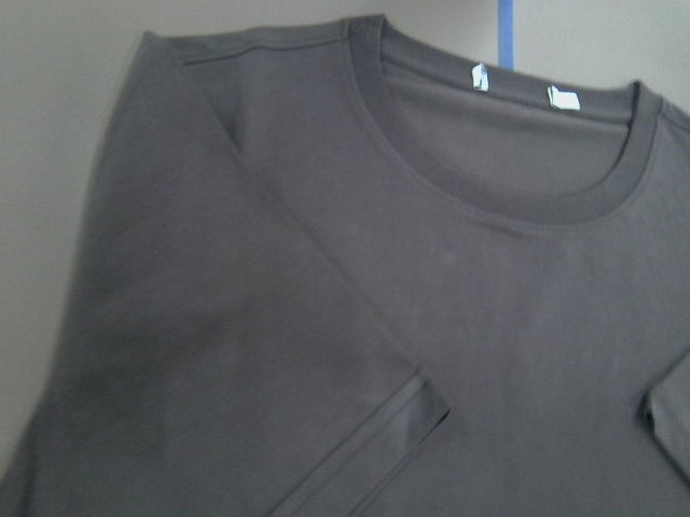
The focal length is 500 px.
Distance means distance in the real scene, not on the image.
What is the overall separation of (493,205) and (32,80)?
23.6cm

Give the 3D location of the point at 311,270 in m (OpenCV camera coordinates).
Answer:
(-0.016, 0.004, 0.238)

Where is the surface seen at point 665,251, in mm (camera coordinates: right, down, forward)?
(185, -6, 289)

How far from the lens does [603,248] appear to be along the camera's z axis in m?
0.280

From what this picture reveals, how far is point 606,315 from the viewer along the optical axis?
0.268 metres

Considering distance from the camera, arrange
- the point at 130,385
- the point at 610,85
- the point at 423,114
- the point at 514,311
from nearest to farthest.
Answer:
the point at 130,385 → the point at 514,311 → the point at 423,114 → the point at 610,85

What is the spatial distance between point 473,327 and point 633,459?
102 millimetres

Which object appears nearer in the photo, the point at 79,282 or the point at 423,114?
the point at 79,282

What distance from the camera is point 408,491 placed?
0.218 metres

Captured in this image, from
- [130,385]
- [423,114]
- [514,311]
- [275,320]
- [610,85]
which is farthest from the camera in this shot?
[610,85]

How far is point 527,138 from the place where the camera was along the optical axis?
0.291 m

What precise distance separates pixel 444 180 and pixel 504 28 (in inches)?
4.65

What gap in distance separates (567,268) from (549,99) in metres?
0.106

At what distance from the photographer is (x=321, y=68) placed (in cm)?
27.2

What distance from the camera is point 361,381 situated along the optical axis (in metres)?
0.227

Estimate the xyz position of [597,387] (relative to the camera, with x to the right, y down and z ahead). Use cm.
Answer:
(12.8, 6.4, 25.4)

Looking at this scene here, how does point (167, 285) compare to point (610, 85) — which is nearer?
point (167, 285)

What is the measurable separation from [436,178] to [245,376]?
0.465ft

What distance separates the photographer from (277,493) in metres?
0.206

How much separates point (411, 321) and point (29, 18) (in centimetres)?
23.6

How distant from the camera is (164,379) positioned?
0.209m

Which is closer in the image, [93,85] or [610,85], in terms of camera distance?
[93,85]

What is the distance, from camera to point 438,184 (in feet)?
0.879
